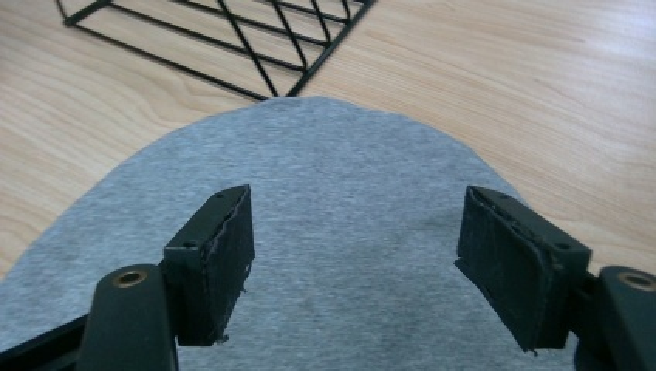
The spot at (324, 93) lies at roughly 21 cm from the camera.
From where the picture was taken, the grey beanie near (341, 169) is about 17 cm away.
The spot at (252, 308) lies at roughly 14 cm from the camera.
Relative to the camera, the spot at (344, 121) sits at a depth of 19 cm.
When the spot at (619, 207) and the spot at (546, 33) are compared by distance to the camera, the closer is the spot at (619, 207).
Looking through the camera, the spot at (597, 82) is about 21 cm away.
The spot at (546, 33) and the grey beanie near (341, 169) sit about 19 cm from each other.
